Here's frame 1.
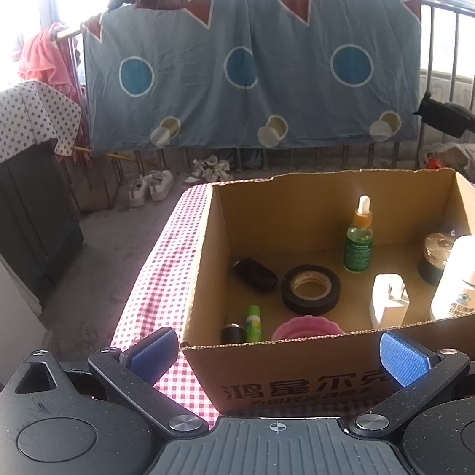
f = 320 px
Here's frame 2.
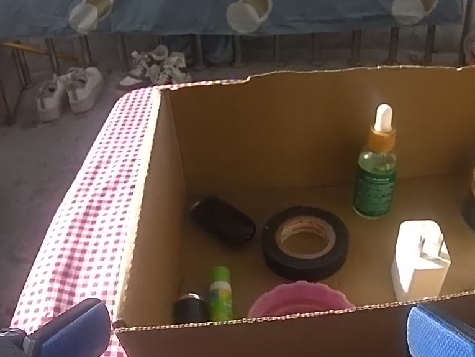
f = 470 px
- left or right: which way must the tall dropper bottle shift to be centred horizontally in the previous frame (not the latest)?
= left
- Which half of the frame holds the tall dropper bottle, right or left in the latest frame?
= right
